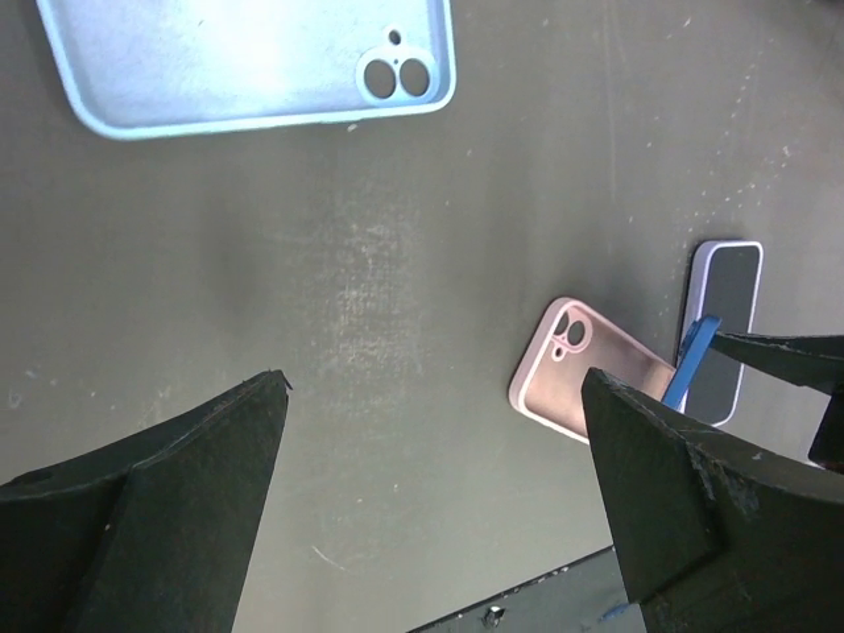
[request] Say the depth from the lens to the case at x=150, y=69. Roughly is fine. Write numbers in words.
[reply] seven inches
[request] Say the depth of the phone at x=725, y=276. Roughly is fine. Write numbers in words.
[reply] fifteen inches
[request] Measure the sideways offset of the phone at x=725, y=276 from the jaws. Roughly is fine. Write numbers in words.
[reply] right nine inches
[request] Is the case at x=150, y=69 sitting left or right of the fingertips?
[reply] left
